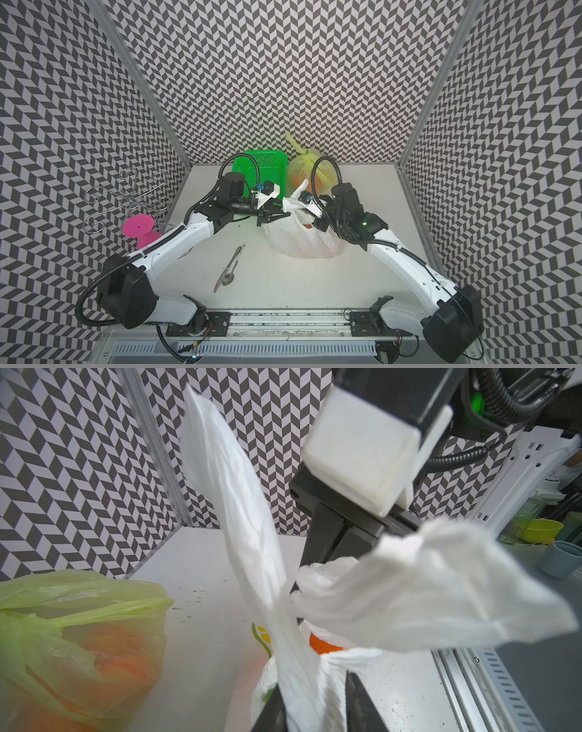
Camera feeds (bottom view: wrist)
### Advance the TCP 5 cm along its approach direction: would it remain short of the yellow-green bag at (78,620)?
Yes

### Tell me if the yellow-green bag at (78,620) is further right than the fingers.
No

